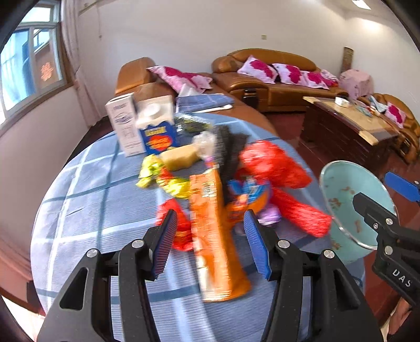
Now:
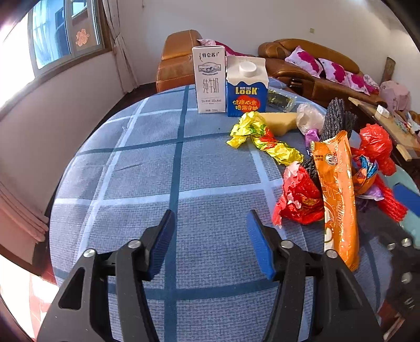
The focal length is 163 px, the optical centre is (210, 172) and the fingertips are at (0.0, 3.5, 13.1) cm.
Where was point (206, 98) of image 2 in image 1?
[127, 143]
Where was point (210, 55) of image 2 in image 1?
[121, 106]
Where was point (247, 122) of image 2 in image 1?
[148, 165]
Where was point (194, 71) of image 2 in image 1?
[113, 122]
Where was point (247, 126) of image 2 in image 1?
[149, 168]
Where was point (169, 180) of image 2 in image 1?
[98, 220]
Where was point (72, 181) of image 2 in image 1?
[41, 225]
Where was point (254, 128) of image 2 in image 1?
[154, 169]
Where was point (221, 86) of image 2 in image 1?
[137, 131]
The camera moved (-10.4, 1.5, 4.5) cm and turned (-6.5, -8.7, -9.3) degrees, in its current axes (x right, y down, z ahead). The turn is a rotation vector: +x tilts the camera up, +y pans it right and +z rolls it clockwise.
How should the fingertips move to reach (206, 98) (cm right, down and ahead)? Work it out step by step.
In image 1: (127, 143)
Lens distortion: too large to triangulate
Depth by eye: about 27.2 cm
Right of the camera: about -0.7 cm
Down from the camera: about -13.5 cm
Offset = (right, down, depth) - fingertips = (-0.7, -13.5, 27.2) - (0.0, 3.5, 13.1) = (-0.7, -17.0, 14.1) cm
Is that point where the fingertips would close? no
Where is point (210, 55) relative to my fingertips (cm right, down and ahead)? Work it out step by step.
In image 1: (121, 106)
Lens distortion: too large to triangulate
Depth by eye: about 21.1 cm
Right of the camera: about 0.0 cm
Down from the camera: about -18.9 cm
Offset = (right, down, depth) - fingertips = (0.0, -18.9, 21.1) - (0.0, 3.5, 13.1) = (0.0, -22.4, 8.0) cm
Is that point where the fingertips would close? no
